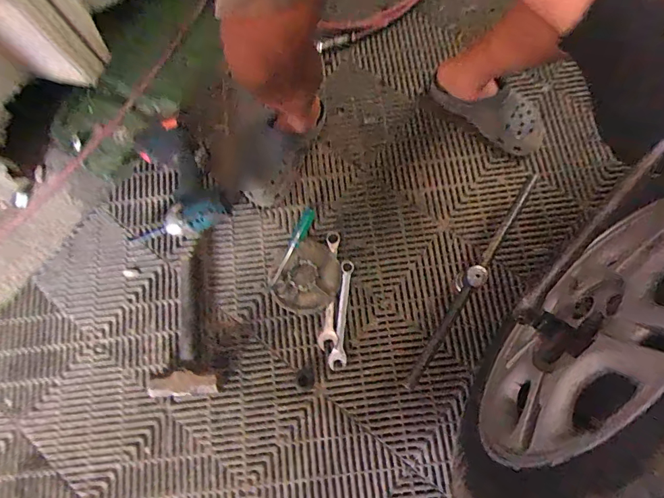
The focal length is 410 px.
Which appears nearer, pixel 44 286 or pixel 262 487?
pixel 262 487

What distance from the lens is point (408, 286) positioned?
2.582ft

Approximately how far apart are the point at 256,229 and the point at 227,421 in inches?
14.26

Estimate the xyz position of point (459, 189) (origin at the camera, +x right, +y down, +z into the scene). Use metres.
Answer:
(0.263, -0.123, 0.836)

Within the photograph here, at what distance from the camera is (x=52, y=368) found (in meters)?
0.745

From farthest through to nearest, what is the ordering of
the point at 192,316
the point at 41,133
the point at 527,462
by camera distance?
1. the point at 41,133
2. the point at 192,316
3. the point at 527,462

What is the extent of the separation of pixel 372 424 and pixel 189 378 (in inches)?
12.97

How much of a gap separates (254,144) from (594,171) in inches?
27.64

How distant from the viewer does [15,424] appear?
2.347ft

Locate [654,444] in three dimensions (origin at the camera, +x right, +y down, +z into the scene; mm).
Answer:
(230, 139, 289)

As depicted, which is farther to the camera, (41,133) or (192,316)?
(41,133)

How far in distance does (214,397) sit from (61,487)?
284 mm

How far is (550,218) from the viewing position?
80.3cm

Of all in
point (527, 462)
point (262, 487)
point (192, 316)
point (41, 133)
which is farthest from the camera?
point (41, 133)

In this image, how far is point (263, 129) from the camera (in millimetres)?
885

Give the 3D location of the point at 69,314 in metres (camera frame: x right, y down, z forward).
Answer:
(-0.502, 0.124, 0.775)

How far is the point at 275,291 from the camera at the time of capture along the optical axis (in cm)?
77.0

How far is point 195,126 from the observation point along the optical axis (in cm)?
87.2

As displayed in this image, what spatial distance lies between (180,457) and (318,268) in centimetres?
40.8

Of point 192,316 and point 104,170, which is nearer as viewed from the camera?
point 192,316

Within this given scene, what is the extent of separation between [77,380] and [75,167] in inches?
17.35

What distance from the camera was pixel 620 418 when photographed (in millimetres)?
342

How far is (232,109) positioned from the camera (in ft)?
2.937
